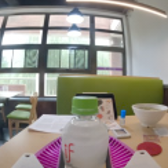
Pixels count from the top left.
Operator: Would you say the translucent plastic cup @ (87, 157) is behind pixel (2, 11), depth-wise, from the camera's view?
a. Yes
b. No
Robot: b
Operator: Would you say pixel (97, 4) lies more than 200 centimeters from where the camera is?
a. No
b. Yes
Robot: b
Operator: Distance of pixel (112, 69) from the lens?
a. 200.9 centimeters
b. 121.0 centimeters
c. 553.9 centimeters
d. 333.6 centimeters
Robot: d
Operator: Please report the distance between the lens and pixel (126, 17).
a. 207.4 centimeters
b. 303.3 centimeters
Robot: b
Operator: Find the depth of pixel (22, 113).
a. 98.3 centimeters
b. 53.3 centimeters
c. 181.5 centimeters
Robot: c
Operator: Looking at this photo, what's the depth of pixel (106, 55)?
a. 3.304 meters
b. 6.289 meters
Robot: a
